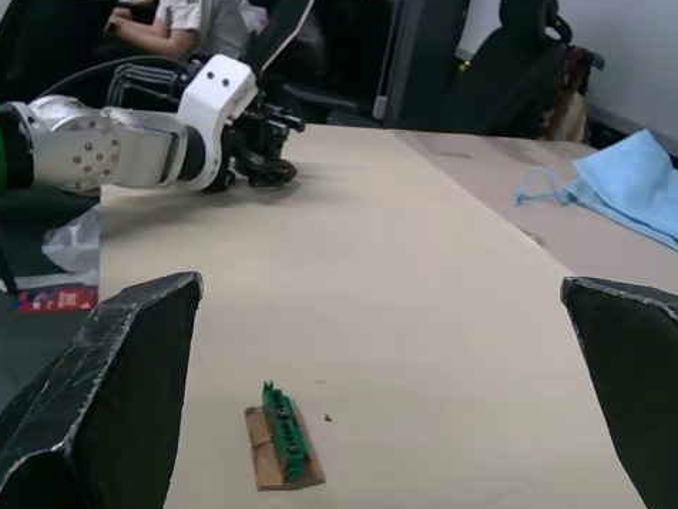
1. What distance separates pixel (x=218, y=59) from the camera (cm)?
~48.9 cm
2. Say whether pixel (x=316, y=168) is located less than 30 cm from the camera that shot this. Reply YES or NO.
NO
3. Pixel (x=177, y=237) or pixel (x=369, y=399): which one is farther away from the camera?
Pixel (x=177, y=237)
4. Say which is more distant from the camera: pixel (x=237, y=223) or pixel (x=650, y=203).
Pixel (x=650, y=203)
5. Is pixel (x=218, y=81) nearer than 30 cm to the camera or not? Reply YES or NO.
NO
